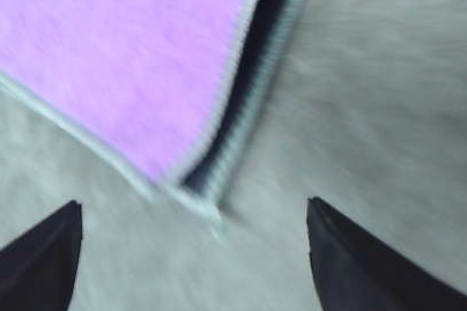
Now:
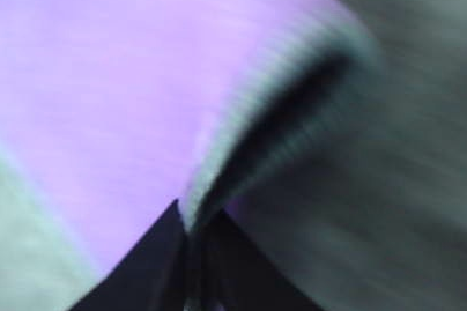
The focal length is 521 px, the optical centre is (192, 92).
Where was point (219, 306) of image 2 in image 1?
on the gripper
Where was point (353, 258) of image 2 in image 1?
[275, 74]
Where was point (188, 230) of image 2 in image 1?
on the gripper
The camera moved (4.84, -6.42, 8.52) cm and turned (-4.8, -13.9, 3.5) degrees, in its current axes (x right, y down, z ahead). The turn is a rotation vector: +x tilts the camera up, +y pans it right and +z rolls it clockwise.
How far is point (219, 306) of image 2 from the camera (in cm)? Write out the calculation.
In image 1: it moves with the camera, so can't triangulate
Depth by eye: about 8.9 cm
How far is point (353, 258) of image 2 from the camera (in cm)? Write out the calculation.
In image 1: (275, 74)
Lens distortion: small
Without the rotation = (275, 74) rotated by (4.8, 13.9, -3.5) degrees = (411, 17)
Shift in y = 17 - 258 = -241 px
Pixels from centre = 17 - 92 = -75 px
Depth = (focal length * move down - pixels from centre * move ahead) / shift = (521 * (-6.42) - (-75) * 8.52) / (-241) = (-3344.82 - (-639)) / (-241) = -2705.82 / (-241) = 11.2 cm
